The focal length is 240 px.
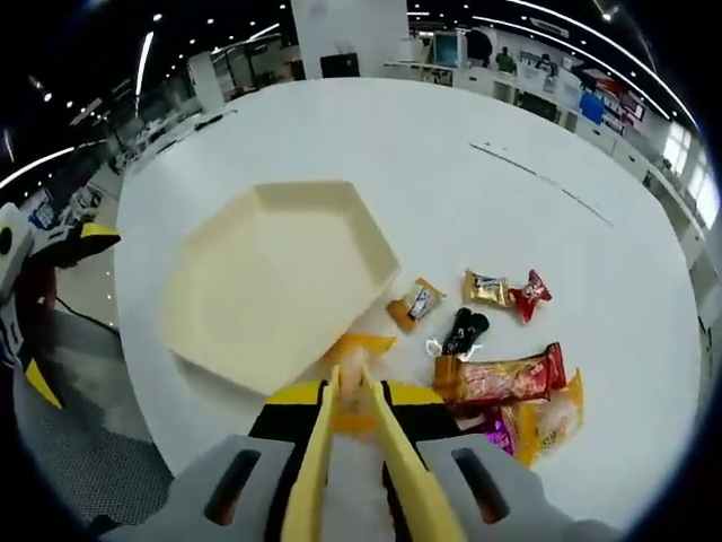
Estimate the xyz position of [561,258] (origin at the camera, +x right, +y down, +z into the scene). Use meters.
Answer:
(0.221, -0.019, 0.187)

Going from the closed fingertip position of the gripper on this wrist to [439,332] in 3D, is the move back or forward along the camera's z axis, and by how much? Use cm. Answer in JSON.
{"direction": "forward", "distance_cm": 3.5}

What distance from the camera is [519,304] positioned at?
0.515 ft

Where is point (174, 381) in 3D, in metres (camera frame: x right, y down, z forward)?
(-0.164, 0.095, 0.153)

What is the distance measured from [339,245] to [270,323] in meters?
0.091

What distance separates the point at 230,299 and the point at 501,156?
1.427 ft

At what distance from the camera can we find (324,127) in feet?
1.396

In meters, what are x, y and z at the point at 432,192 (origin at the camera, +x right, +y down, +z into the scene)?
(0.089, -0.097, 0.257)

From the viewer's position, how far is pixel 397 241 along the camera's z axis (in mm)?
217

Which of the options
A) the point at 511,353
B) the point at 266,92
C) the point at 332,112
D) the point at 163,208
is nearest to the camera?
the point at 511,353

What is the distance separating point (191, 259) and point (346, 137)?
0.324m

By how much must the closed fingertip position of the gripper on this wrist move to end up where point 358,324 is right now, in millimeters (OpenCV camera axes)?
(-10, -19, 46)

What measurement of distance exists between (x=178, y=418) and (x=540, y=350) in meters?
0.303

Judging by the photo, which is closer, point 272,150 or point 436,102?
point 272,150

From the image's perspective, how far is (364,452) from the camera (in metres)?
0.121

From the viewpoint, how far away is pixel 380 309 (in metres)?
0.179

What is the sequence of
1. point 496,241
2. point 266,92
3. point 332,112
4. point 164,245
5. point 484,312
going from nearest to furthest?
point 484,312, point 496,241, point 164,245, point 332,112, point 266,92

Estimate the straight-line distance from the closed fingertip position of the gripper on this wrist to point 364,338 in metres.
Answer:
0.031

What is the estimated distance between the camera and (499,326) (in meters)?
0.158

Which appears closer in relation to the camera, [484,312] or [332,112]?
[484,312]

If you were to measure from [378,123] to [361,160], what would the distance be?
0.174 m

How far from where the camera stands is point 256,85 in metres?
3.971

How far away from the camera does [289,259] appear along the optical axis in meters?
0.211

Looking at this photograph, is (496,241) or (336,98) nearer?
(496,241)

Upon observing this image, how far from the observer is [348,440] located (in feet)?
0.420

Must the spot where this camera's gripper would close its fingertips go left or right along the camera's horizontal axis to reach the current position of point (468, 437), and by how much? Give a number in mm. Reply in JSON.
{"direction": "right", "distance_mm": 23}

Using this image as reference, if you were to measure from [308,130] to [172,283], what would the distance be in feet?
1.322
